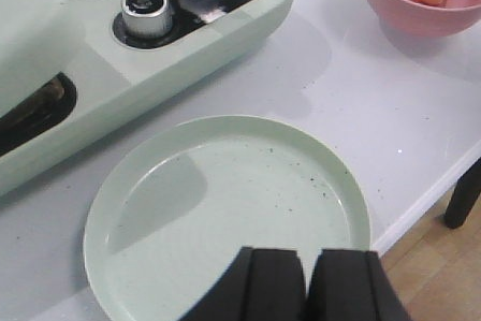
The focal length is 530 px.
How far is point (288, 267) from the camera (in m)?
0.106
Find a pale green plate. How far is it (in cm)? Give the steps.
Position in the image: (219, 185)
Opposite edges: (85, 264), (342, 162)
Span in pixels = √((342 − 85)² + (264 − 162)²) = 277 px
True span ≈ 18.1 cm
Distance = focal length × true span ÷ span in pixels = 530 × 18.1 ÷ 277 = 34.6 cm
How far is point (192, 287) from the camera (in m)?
0.334
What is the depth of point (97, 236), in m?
0.338
